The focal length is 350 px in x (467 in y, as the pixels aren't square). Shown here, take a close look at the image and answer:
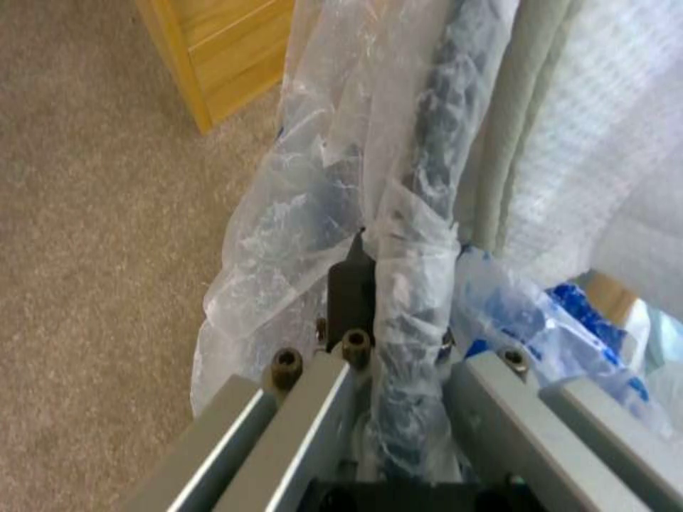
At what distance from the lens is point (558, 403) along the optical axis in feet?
0.278

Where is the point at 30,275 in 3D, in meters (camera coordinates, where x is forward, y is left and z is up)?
(0.365, 0.330, -0.014)

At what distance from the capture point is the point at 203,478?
0.071 m

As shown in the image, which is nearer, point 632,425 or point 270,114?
point 632,425

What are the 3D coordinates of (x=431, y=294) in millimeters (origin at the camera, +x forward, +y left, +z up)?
(93, -25, -7)

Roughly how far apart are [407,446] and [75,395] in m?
0.368

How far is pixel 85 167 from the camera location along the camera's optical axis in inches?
15.92

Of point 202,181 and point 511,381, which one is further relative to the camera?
point 202,181

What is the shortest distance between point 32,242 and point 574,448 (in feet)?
1.624

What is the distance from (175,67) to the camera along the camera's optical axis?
36.3cm

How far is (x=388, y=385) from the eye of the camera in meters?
0.095

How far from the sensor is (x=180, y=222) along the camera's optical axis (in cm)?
38.9

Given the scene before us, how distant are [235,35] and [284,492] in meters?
0.386

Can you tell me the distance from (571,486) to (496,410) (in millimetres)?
19

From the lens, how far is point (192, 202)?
1.303 ft

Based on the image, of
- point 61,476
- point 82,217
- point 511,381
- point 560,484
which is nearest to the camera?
point 560,484

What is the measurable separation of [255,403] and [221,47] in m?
0.362

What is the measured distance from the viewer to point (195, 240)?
383 millimetres

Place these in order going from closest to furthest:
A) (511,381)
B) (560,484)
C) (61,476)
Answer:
1. (560,484)
2. (511,381)
3. (61,476)

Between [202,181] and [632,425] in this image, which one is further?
[202,181]

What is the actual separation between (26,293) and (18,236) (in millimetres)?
55

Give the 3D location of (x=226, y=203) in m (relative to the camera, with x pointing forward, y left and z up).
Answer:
(0.399, 0.130, 0.048)

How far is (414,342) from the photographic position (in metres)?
0.094
